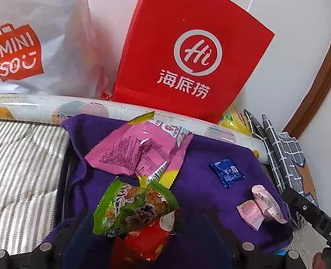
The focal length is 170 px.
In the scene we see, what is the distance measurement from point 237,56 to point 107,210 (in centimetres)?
31.1

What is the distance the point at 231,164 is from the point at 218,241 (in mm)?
244

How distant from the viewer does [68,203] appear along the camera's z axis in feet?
0.427

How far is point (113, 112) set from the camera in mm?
237

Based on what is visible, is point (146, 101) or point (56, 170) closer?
point (56, 170)

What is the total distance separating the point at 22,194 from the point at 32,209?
2.3cm

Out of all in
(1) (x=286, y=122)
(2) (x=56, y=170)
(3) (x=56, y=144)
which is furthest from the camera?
(1) (x=286, y=122)

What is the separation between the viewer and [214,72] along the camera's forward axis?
0.956ft

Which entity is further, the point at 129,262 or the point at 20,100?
the point at 20,100

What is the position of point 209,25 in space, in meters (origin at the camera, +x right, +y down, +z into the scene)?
(0.075, -0.179, 0.234)

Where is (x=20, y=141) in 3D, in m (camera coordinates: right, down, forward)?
(-0.199, 0.000, 0.179)

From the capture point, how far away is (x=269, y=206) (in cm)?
20.1

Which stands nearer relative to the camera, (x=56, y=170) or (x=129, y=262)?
(x=129, y=262)

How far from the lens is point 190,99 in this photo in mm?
319

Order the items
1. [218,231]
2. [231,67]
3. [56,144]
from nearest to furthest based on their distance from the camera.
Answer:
[218,231] < [56,144] < [231,67]

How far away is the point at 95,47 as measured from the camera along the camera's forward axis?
25.5 cm

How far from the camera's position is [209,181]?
25.8 cm

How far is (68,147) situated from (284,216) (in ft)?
1.105

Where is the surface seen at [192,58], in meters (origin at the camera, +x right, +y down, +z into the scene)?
(0.047, -0.129, 0.271)

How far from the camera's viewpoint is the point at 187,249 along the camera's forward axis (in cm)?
15.5

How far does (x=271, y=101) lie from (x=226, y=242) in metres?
0.600

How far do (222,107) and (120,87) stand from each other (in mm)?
201

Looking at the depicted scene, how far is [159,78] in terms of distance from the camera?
0.945 ft
